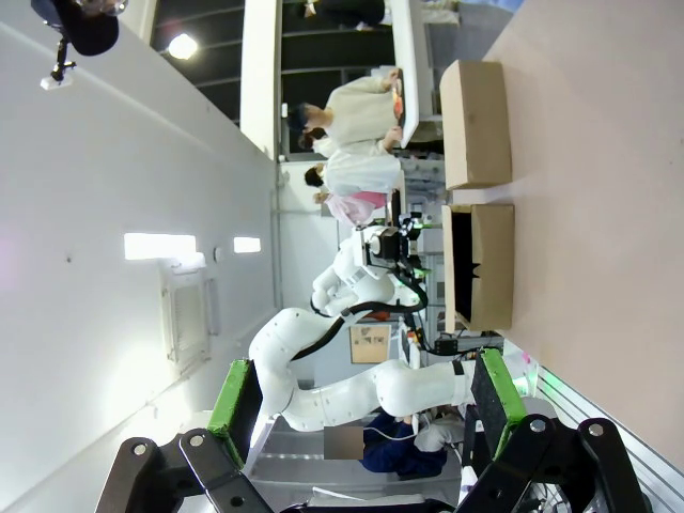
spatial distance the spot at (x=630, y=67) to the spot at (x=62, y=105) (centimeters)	230
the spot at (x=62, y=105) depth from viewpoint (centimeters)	157
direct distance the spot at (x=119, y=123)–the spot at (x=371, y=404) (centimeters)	231
